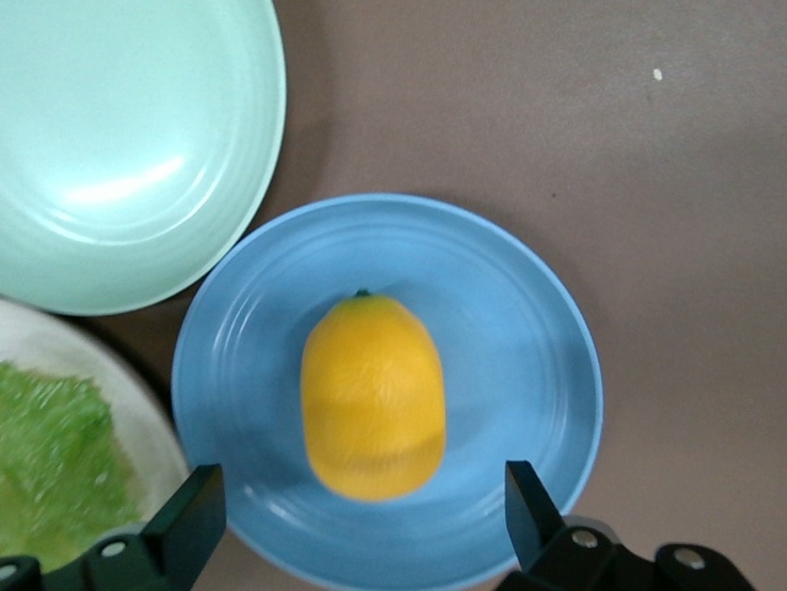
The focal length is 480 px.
The longest measurement of the lemon is around 8.1 centimeters.
The lemon is roughly 5.6 centimeters across.
The lemon lies at roughly 17.6 centimeters from the camera.
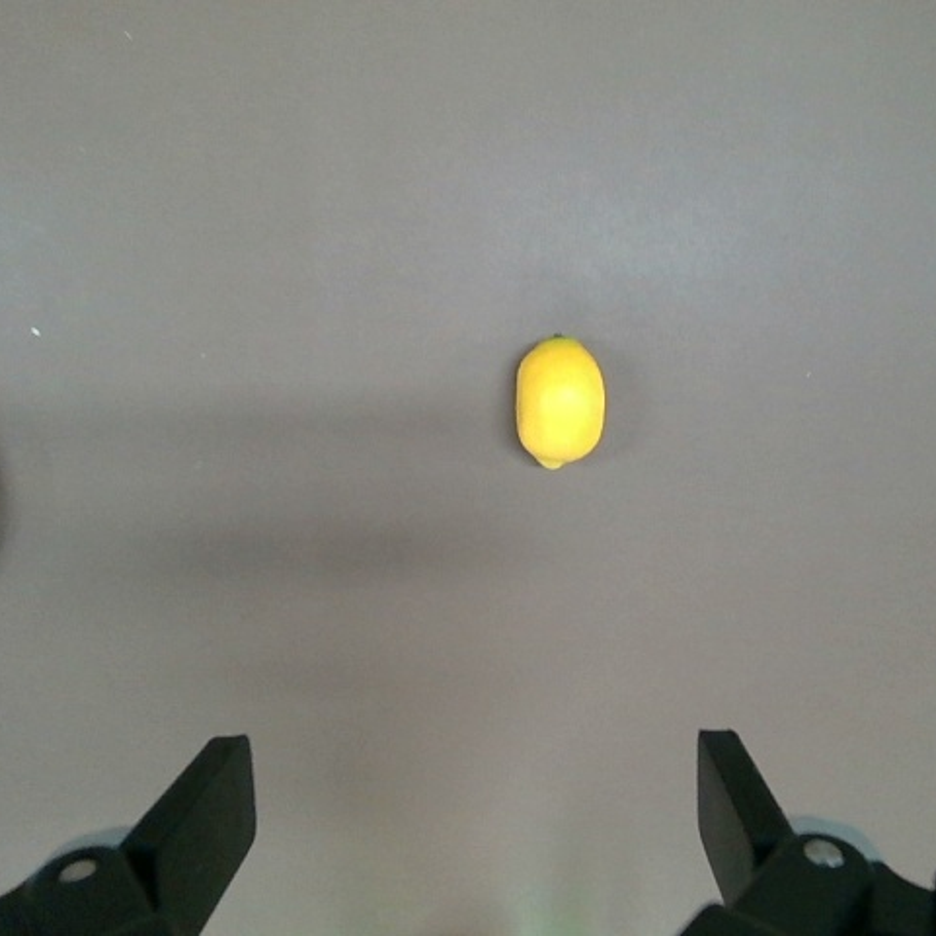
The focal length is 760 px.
The lemon lies at roughly 50.1 centimeters from the camera.
